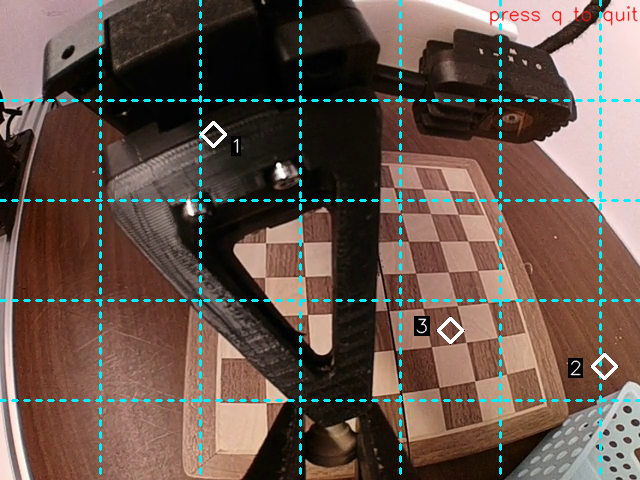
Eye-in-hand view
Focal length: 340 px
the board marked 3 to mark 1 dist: 226 millimetres
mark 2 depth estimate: 246 millimetres
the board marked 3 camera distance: 236 millimetres
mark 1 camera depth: 65 millimetres
